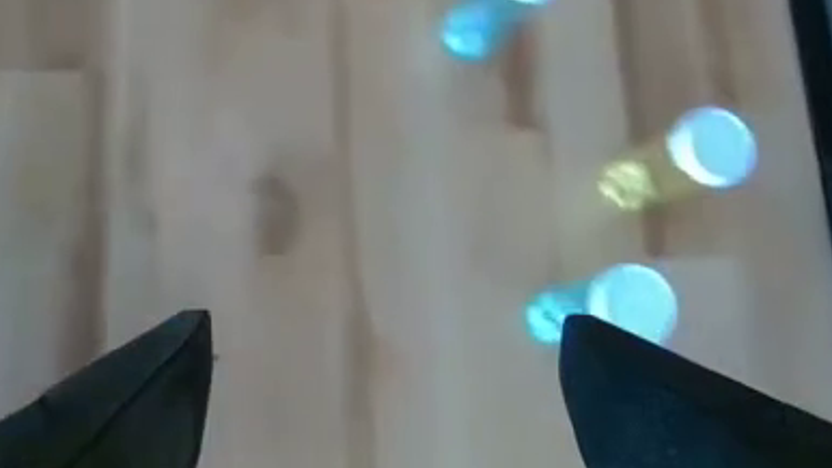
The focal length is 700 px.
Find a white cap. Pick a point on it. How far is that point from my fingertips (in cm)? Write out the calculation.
Where the fingertips would meet: pixel (402, 348), depth ≈ 11.0 cm
White cap: pixel (712, 145), depth ≈ 24.2 cm
Ahead = object depth - fingertip depth = 24.2 - 11.0 = 13.2 cm
Right of the fingertips ≈ 12.1 cm
Down from the fingertips ≈ -4.7 cm
Straight-line distance = √(ahead² + right² + down²) = √(13.2² + 12.1² + (-4.7)²) = 18.5 cm
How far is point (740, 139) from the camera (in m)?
0.244
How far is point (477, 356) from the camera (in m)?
0.277
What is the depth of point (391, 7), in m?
0.300
